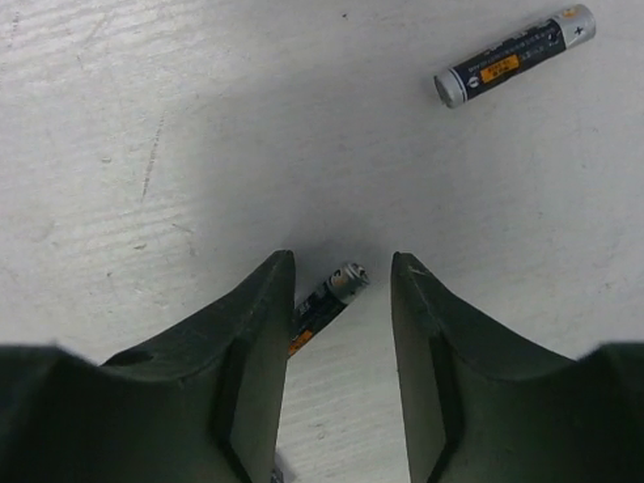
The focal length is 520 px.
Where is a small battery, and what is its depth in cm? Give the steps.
Position in the image: (570, 28)
Endpoints: (438, 94), (592, 15)
Size in the image = √((592 − 438)² + (94 − 15)²) = 173 px
Real size ≈ 4.3 cm
Distance from the camera = focal length × real size ÷ size in the image = 520 × 4.3 ÷ 173 = 12.9 cm
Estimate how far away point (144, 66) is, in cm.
12.5
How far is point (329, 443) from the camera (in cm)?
17.8
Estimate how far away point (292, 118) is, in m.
0.136
